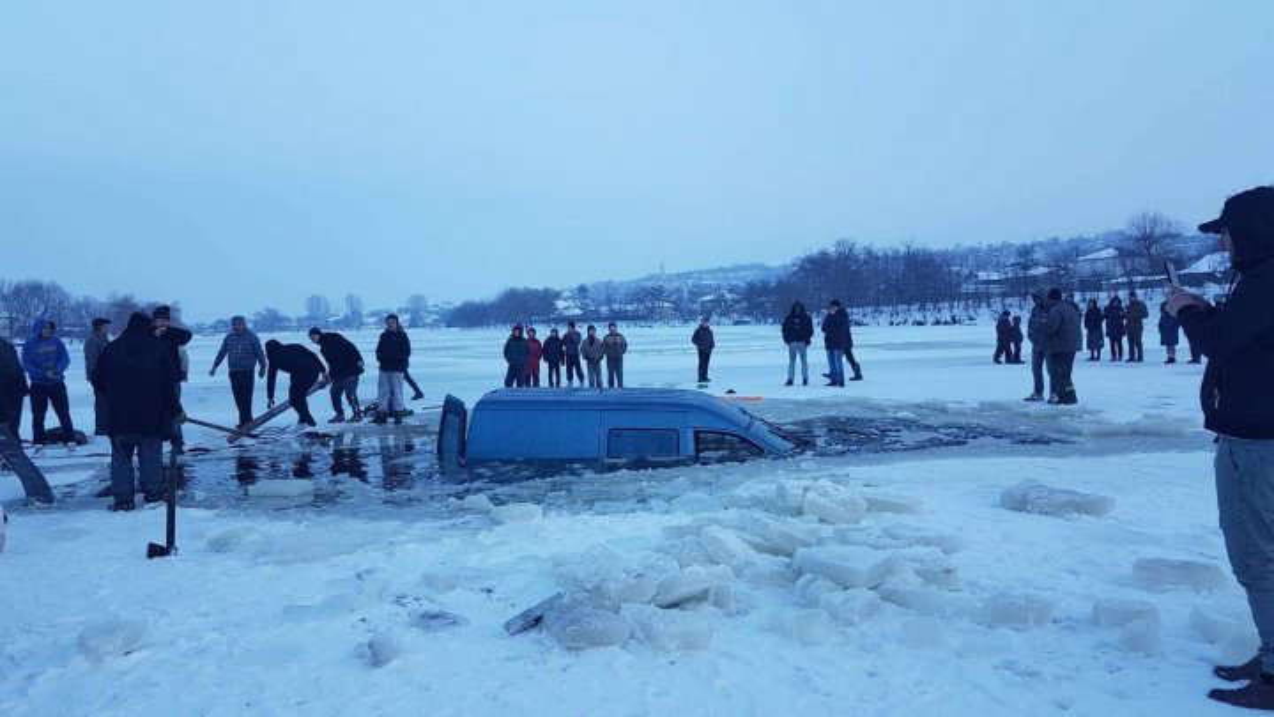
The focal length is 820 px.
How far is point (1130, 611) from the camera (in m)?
4.20
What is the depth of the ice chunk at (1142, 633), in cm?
394.7
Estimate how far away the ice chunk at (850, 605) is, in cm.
443.0
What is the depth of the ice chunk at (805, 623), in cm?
425.8
